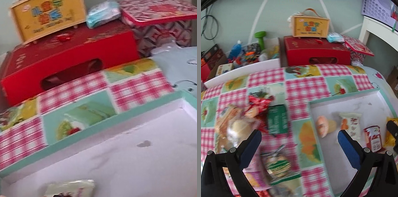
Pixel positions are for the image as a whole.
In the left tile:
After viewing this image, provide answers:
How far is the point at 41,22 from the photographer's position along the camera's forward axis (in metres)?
0.546

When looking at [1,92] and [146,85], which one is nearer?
[146,85]

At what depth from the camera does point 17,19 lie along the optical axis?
51.9 cm

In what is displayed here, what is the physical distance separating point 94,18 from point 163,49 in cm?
20.7

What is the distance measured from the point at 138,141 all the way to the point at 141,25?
0.309 m

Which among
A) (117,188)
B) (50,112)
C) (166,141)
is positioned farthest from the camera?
(50,112)

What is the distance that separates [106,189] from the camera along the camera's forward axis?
0.209 metres

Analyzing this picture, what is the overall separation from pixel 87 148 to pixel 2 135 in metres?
0.176

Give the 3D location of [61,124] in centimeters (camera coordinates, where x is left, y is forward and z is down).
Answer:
(6.0, 31.2, 3.9)

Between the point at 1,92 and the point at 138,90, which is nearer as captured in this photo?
the point at 138,90

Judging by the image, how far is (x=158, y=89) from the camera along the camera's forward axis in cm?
31.8

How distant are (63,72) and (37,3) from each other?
23.6 cm

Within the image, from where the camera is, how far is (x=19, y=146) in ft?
1.005

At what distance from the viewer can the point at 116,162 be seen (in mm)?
232

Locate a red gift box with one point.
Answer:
[71, 62]

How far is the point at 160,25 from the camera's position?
516mm

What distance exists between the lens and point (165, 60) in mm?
380

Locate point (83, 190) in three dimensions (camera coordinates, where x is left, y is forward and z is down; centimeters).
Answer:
(1.9, 20.2, 9.8)
